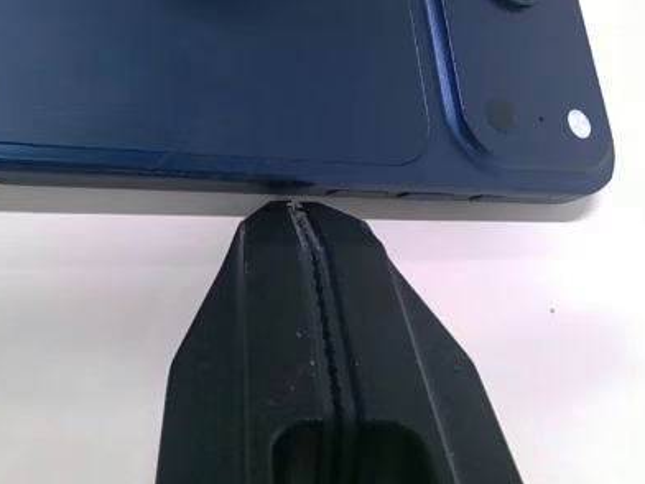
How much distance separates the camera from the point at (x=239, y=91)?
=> 92 millimeters
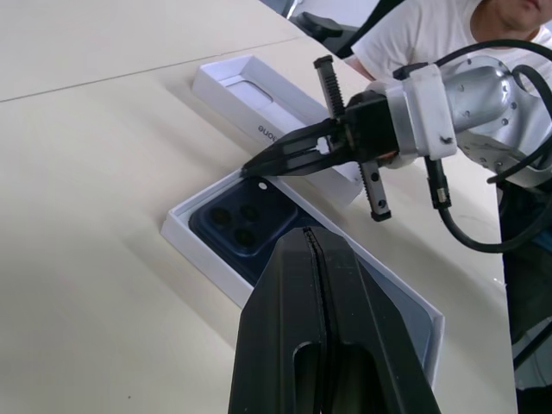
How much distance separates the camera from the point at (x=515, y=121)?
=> 238 millimeters
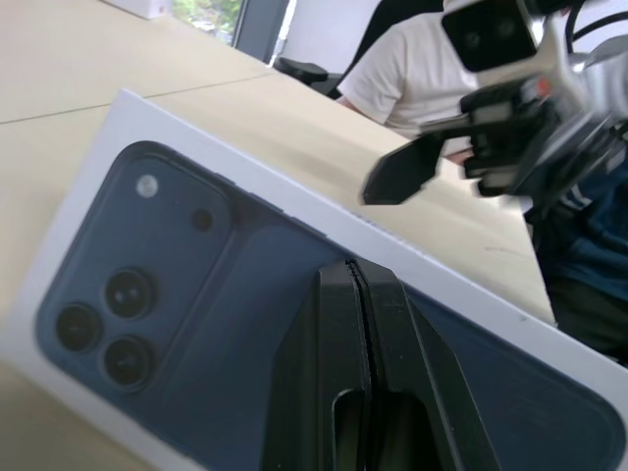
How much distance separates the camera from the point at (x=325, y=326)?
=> 66 millimeters
